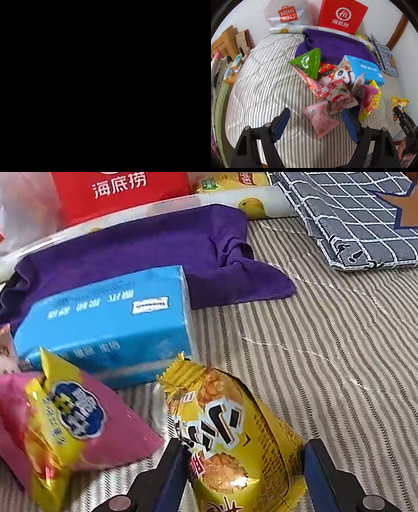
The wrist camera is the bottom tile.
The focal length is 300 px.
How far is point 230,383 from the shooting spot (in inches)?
4.28

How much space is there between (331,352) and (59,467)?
0.219 meters

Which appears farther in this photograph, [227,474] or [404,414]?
[404,414]

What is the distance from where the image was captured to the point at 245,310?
286mm

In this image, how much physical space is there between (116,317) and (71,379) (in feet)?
0.186

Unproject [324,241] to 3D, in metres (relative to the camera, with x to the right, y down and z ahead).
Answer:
(0.141, -0.130, 0.342)

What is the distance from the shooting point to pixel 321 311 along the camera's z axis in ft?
0.887

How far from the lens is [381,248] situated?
300 mm

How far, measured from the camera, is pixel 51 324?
0.216m

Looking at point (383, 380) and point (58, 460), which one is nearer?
point (58, 460)

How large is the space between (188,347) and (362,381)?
13.3cm

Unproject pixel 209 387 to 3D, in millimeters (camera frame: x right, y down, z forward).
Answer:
(0, 16, 106)

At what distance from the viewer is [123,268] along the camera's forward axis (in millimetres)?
379

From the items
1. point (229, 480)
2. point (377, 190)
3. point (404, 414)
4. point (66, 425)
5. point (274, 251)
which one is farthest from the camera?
point (377, 190)

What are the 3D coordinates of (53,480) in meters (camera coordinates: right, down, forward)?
(-0.101, 0.083, 0.156)

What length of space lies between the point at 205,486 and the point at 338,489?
0.044 m

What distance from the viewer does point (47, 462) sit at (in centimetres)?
15.6

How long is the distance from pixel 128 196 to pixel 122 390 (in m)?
0.366

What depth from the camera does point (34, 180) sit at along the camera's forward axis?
1.495 feet

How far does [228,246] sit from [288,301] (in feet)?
0.288

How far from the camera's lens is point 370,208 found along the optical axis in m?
0.372

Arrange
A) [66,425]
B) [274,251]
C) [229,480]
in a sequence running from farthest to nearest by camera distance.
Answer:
[274,251] → [66,425] → [229,480]

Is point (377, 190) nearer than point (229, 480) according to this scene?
No
